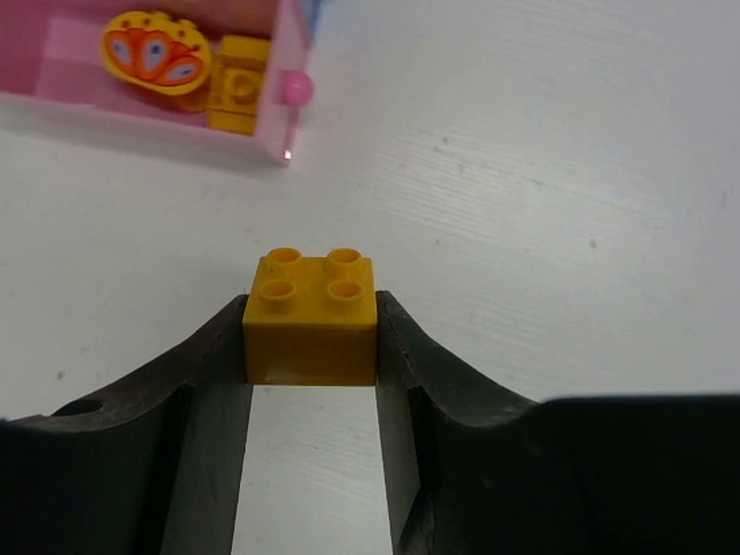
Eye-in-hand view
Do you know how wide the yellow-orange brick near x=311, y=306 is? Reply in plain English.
My estimate is 32 mm.

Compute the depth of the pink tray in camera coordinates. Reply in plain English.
Depth: 304 mm.

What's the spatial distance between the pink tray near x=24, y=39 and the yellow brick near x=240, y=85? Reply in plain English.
It comes to 131 mm.

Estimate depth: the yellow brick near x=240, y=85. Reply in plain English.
That's 296 mm.

